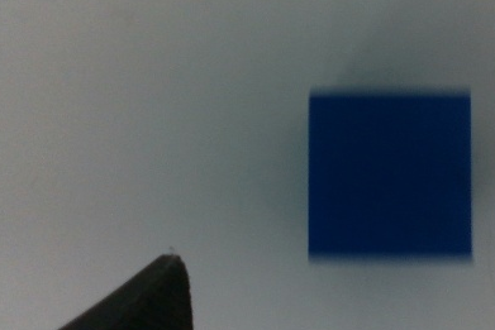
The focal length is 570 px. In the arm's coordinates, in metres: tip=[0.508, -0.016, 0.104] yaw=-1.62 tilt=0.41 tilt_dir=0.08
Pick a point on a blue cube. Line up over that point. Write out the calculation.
Blue cube: pixel (389, 176)
Where the gripper would land: (364, 262)
Gap right in the picture ~ 0.008 m
Gap up in the picture ~ 0.026 m
Picture right, in the arm's axes = (cos(yaw), sin(yaw)) = (cos(-1.62), sin(-1.62)) = (-0.049, -0.999)
Picture up, in the arm's axes = (-sin(yaw), cos(yaw)) = (0.999, -0.049)
Move = gap right * picture right + gap up * picture up = 0.008 * (-0.049, -0.999) + 0.026 * (0.999, -0.049) = (0.026, -0.009) m
Goal = tip + move = (0.508, -0.016) + (0.026, -0.009) = (0.534, -0.025) m
Length of the move = sqrt(0.026**2 + (-0.009)**2) = 0.028 m
Already lined up (within 0.02 m)? 0.028 >= 0.02, so no
